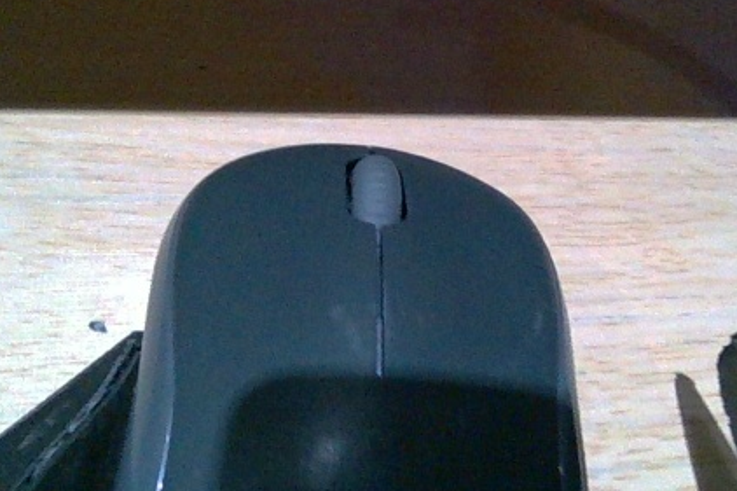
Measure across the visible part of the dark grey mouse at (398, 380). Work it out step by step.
True size ≈ 5.2 cm
Edge pixels: (140, 380), (573, 380)
Size in the image = 573 - 140 = 433 px
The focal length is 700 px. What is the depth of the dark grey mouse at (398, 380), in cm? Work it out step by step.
Depth = focal length · true size / size in the image = 700 · 5.2 / 433 = 8.4 cm
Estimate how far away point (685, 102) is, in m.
0.154
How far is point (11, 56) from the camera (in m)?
0.131
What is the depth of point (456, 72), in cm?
14.8
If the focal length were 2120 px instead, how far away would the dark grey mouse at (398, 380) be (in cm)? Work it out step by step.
Depth = focal length · true size / size in the image = 2120 · 5.2 / 433 = 25.5 cm
